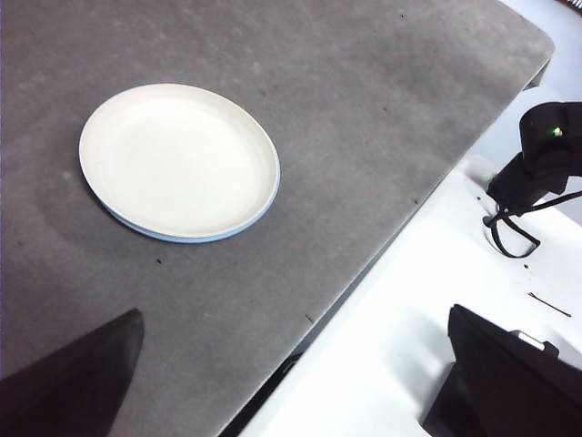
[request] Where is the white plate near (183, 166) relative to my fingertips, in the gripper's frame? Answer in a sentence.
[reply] Move the gripper 129mm left, 35mm down and 347mm forward.
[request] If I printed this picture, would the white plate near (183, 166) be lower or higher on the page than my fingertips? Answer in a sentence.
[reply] The white plate near (183, 166) is higher in the picture.
